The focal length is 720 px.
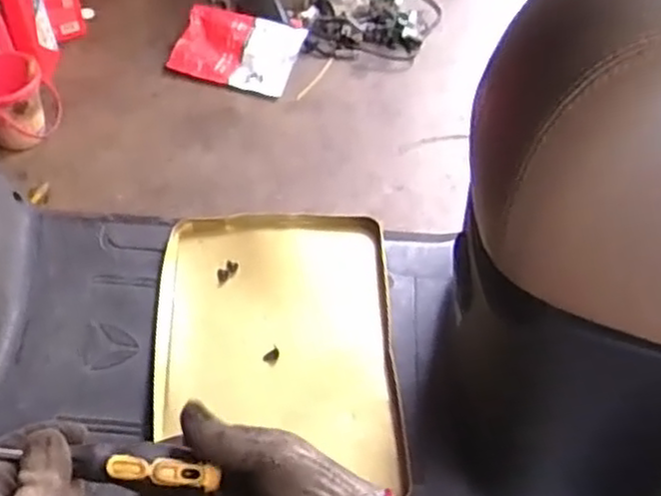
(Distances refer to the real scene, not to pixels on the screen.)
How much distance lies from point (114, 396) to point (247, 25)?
1306mm

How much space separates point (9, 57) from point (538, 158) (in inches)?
51.19

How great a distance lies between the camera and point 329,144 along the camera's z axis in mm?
1573

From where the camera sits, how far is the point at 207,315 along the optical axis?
660mm

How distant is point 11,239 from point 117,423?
231 millimetres

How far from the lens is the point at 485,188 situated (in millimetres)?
431

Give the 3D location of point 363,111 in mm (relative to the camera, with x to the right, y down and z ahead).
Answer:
(68, -289, 1644)

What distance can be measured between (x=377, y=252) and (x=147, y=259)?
8.91 inches

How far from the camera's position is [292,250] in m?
0.727

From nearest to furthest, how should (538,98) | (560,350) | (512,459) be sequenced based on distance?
(538,98)
(560,350)
(512,459)

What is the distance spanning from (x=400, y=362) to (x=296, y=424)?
0.401 feet

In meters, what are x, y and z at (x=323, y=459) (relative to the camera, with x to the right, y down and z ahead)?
(-0.004, 0.118, 0.387)

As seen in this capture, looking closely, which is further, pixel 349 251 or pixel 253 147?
pixel 253 147

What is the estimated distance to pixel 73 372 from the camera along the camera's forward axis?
61.2 cm

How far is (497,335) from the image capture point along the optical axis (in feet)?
1.592

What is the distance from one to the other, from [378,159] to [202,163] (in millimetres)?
368

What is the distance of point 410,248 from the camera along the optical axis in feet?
2.542

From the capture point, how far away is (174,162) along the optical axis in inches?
60.07

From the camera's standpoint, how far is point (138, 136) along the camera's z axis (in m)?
1.511

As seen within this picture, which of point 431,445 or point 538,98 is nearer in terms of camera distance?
point 538,98

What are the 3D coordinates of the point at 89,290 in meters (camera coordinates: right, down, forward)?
(-0.230, 0.042, 0.675)

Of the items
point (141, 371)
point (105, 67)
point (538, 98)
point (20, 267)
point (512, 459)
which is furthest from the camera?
point (105, 67)

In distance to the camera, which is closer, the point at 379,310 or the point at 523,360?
the point at 523,360
